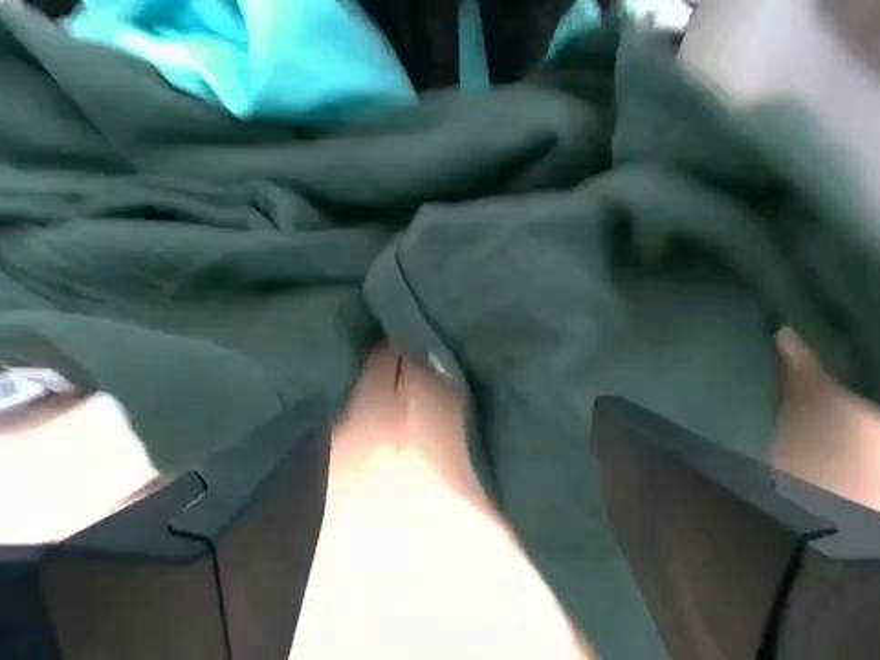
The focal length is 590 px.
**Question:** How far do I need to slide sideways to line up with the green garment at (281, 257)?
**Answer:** My estimate is 2.4 inches left.

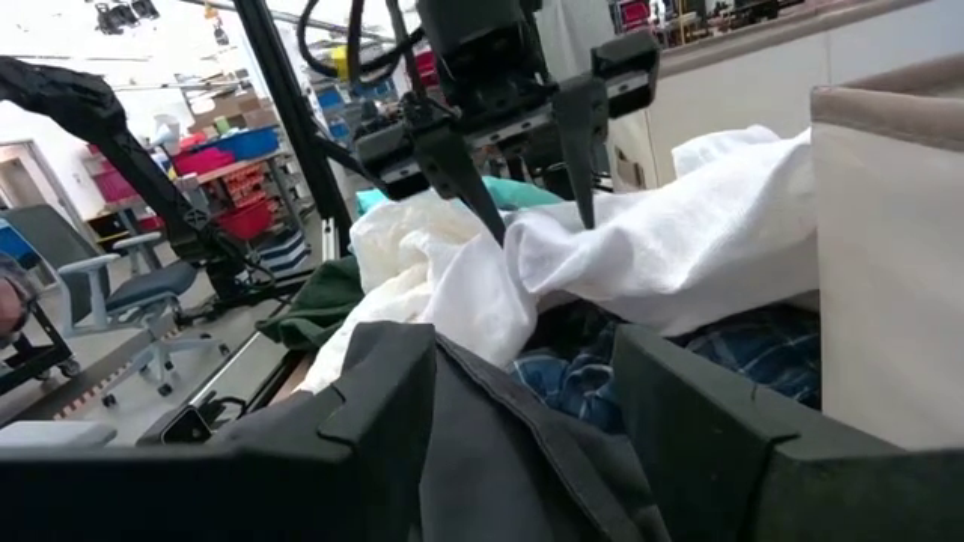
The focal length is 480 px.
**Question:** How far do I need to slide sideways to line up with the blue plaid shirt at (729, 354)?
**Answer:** My estimate is 4.4 inches right.

